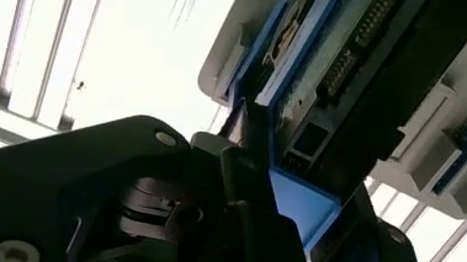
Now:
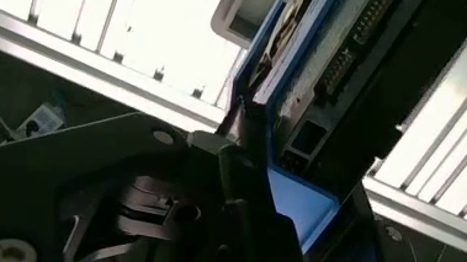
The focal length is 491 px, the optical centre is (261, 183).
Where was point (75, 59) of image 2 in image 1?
[5, 127]
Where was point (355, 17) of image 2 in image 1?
moved
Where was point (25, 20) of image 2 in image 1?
out of view
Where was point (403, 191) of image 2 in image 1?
out of view
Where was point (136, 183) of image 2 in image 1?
on the gripper
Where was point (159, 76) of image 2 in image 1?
hidden
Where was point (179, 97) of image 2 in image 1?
hidden
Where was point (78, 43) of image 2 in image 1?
[7, 105]
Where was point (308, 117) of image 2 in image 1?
moved
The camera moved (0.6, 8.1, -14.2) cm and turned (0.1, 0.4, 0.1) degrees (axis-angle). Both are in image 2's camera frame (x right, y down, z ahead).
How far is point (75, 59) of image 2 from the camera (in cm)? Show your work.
Match in image 1: (5, 127)
Lens distortion: small
With the camera's turn undone = (5, 127) rotated by (-0.1, -0.4, -0.1) degrees = (1, 128)
Parallax in x = 1 - 75 = -74 px
Pixels from centre = 1 - 261 = -260 px
Depth = (focal length * move right - pixels from centre * move ahead) / parallax = (491 * 0.6 - (-260) * (-14.2)) / (-74) = (294.6 - 3692) / (-74) = -3397.4 / (-74) = 45.9 cm
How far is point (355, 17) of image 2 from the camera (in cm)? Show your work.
Match in image 1: it moved, so can't triangulate
Depth by eye ≈ 11.7 cm
